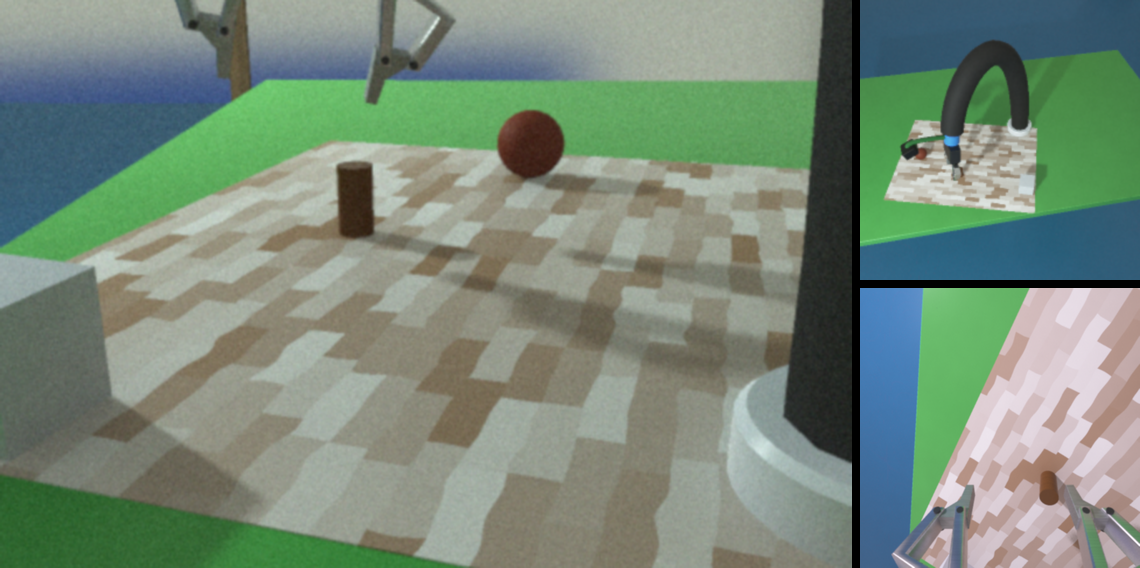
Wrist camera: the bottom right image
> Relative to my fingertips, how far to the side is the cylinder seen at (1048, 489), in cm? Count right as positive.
3.1
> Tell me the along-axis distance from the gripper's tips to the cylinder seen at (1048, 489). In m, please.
0.026
